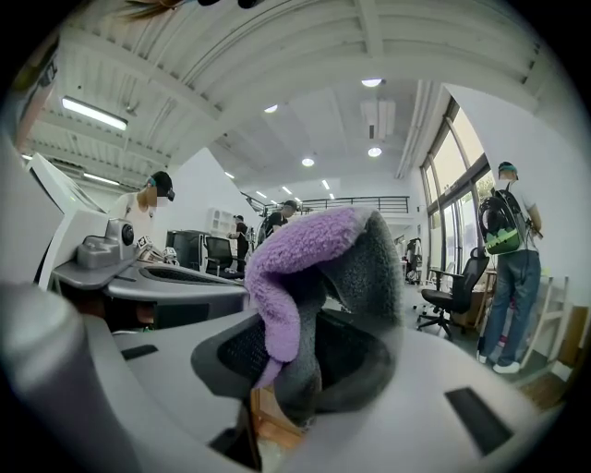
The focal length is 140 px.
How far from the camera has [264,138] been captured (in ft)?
13.94

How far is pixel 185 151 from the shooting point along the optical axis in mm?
1850

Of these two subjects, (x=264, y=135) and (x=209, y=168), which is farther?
(x=264, y=135)

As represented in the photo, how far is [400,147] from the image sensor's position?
3.63 meters

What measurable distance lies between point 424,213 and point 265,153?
20.194 feet

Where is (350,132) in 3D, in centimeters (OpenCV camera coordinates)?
(178.6, -348.3, 368.4)

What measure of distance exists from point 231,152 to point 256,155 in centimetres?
111.8

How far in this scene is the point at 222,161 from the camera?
16.207 feet

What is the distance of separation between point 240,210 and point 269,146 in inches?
103.84

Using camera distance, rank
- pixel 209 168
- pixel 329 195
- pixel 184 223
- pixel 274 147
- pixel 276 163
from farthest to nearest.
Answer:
pixel 329 195 > pixel 276 163 > pixel 274 147 > pixel 209 168 > pixel 184 223

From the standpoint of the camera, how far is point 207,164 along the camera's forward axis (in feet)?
10.53

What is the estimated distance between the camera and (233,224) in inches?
165.44

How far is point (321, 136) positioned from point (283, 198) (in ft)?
11.24

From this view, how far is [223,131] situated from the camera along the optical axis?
57.77 inches

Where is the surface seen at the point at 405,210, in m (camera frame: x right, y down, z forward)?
(4.243, -1.155, 4.477)

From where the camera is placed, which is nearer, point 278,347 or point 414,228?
point 278,347

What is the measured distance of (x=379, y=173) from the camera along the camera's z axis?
5.03 metres
